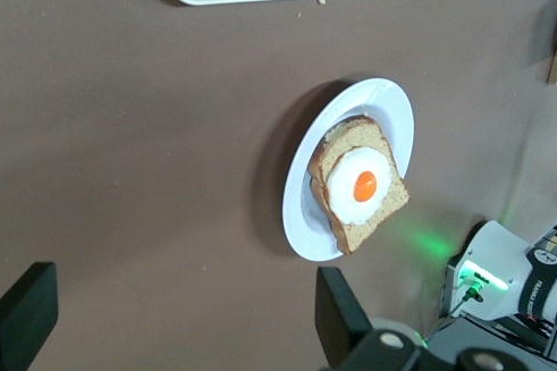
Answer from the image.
If the plate at x=378, y=99 were shoved to the left across the picture, would it head toward the middle or the edge?
the middle
Which way should the plate at x=378, y=99 slide to reach the farther side edge of the photo, right or left?
left
